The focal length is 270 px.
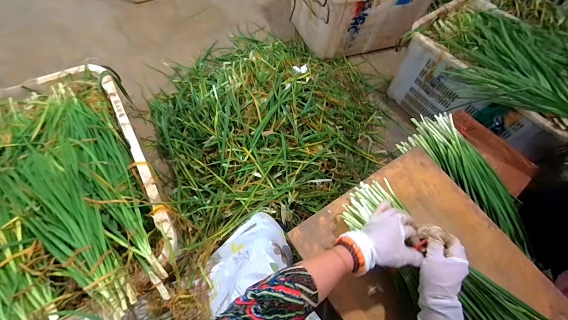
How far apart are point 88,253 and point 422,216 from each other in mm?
711

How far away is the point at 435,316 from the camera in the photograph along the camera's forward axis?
379 millimetres

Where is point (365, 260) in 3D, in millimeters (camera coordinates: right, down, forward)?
(118, 146, 387)

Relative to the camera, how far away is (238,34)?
1.486 meters

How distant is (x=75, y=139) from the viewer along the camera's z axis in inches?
27.75

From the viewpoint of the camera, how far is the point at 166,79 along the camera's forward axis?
4.240ft

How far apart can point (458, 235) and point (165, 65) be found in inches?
55.08

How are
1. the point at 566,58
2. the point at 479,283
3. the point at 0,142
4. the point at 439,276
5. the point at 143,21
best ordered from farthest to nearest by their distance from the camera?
1. the point at 143,21
2. the point at 566,58
3. the point at 0,142
4. the point at 479,283
5. the point at 439,276

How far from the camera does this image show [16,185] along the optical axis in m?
0.631

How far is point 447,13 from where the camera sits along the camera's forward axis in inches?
41.52

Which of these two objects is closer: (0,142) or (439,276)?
(439,276)

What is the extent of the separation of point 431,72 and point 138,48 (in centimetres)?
140.2

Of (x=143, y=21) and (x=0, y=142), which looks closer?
(x=0, y=142)

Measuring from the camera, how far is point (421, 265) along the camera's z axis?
0.412 m

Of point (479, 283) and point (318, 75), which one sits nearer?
point (479, 283)

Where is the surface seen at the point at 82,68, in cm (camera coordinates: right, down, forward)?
(-60.4, -27.5, 80.3)

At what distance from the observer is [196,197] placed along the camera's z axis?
3.137 feet

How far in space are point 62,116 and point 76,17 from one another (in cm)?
115.8

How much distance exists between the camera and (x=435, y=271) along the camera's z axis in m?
0.397

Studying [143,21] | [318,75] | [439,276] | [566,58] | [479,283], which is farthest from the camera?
[143,21]

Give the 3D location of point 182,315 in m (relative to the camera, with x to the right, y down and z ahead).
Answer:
(-0.214, 0.330, 0.566)

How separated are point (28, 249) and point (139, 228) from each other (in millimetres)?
232

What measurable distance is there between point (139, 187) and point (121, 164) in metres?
0.077
